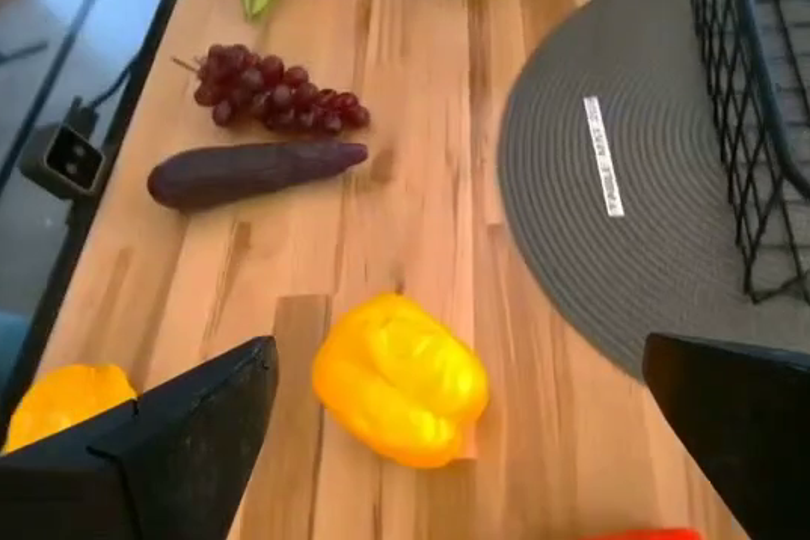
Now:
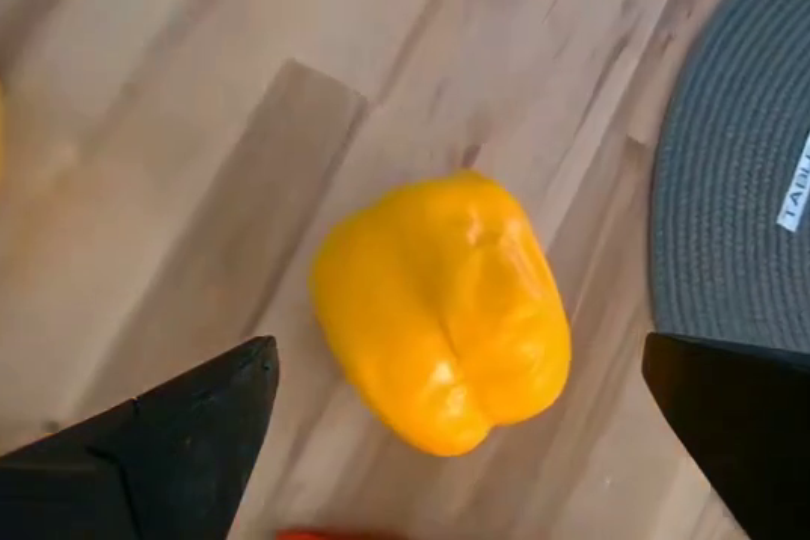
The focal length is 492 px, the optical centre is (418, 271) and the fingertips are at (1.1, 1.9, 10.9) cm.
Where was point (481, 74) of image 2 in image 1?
[385, 244]
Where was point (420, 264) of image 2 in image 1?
[357, 352]
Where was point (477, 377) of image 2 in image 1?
[418, 395]
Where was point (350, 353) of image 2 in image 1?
[346, 417]
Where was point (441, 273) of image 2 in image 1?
[368, 350]
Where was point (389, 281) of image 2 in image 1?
[346, 368]
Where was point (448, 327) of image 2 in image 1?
[384, 374]
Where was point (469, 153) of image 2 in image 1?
[399, 290]
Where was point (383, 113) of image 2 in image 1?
[340, 296]
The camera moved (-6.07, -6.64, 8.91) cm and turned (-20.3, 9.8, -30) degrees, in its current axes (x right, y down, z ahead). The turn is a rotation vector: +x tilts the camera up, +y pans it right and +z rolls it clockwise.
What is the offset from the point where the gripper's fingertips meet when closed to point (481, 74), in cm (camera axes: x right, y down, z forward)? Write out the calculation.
Same point in image 1: (385, 244)
Lens distortion: small
Corrected for the turn = (385, 244) rotated by (20.3, -9.8, 30) degrees = (364, 24)
Disparity in x = 364 − 481 = -117 px
Pixels from centre = 364 − 418 = -54 px
Depth = (focal length × move right − pixels from centre × move ahead) ÷ disparity = (492 × (-6.07) − (-54) × 8.91) ÷ (-117) = (-2986.44 − (-481.14)) ÷ (-117) = -2505.3 ÷ (-117) = 21.4 cm
Right of the camera = (x − centre x) × depth ÷ focal length = (481 − 418) × 21.4 ÷ 492 = 2.7 cm
Down from the camera = (y − centre y) × depth ÷ focal length = (74 − 271) × 21.4 ÷ 492 = -8.6 cm
From the fingertips = (right, down, depth) − fingertips = (2.7, -8.6, 21.4) − (1.1, 1.9, 10.9) = (1.6, -10.5, 10.5) cm
Between the fingers? no
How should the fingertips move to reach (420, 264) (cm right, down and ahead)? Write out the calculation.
Same point in image 1: (357, 352)
Lens distortion: small
Corrected for the turn = (357, 352) rotated by (20.3, -9.8, 30) degrees = (282, 116)
Disparity in y = 116 − 264 = -148 px
Pixels from centre = 116 − 271 = -155 px
Depth = (focal length × move down − pixels from centre × move ahead) ÷ disparity = (492 × (-6.64) − (-155) × 8.91) ÷ (-148) = (-3266.88 − (-1381.05)) ÷ (-148) = -1885.83 ÷ (-148) = 12.7 cm
Right of the camera = (x − centre x) × depth ÷ focal length = (420 − 418) × 12.7 ÷ 492 = 0.1 cm
Down from the camera = (y − centre y) × depth ÷ focal length = (264 − 271) × 12.7 ÷ 492 = -0.2 cm
From the fingertips = (right, down, depth) − fingertips = (0.1, -0.2, 12.7) − (1.1, 1.9, 10.9) = (-1.0, -2.1, 1.8) cm
Between the fingers? no
